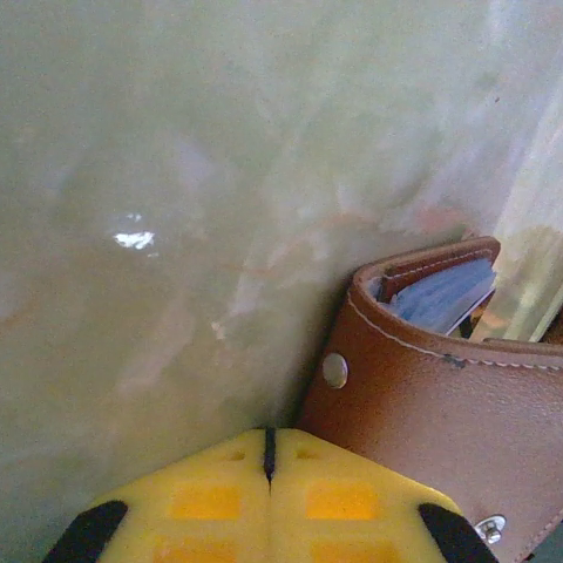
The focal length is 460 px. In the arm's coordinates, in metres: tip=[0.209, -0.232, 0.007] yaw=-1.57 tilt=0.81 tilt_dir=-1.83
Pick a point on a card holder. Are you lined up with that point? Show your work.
Card holder: at (453, 411)
Spot straight below the gripper: (270, 425)
Offset right in the picture: about 0.016 m
Offset up in the picture: about 0.016 m
Picture right, in the arm's axes = (cos(yaw), sin(yaw)) = (cos(-1.57), sin(-1.57)) = (0.001, -1.000)
Picture up, in the arm's axes = (-sin(yaw), cos(yaw)) = (1.000, 0.001)
Move = offset right * picture right + offset up * picture up = 0.016 * (0.001, -1.000) + 0.016 * (1.000, 0.001) = (0.016, -0.016) m
Goal = tip + move = (0.209, -0.232) + (0.016, -0.016) = (0.225, -0.248) m
Distance to move = sqrt(0.016^2 + (-0.016)^2) = 0.023 m
Lined up (within 0.02 m)? 0.023 >= 0.02, so no
